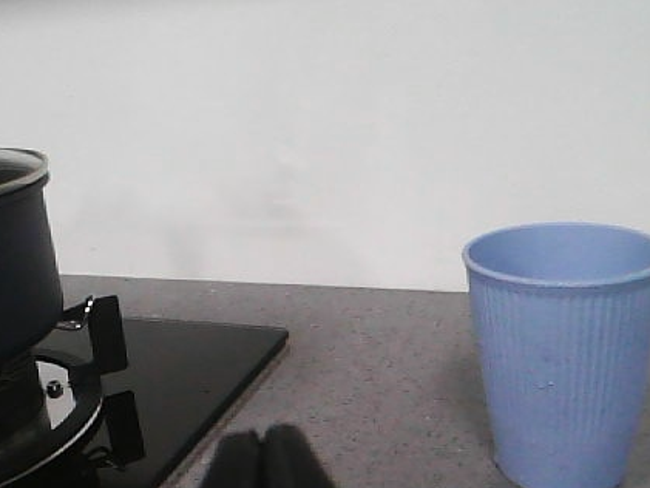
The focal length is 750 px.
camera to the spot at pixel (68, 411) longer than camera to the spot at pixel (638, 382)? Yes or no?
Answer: Yes.
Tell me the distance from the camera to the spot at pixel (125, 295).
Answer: 0.636 m.
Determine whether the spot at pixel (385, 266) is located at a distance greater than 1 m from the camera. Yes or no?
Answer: No.
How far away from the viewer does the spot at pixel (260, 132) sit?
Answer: 0.612 m.
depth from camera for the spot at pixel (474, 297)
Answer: 0.327 m.
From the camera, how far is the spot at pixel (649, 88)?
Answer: 0.528 m.
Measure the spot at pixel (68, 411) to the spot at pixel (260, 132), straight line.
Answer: 0.282 m.
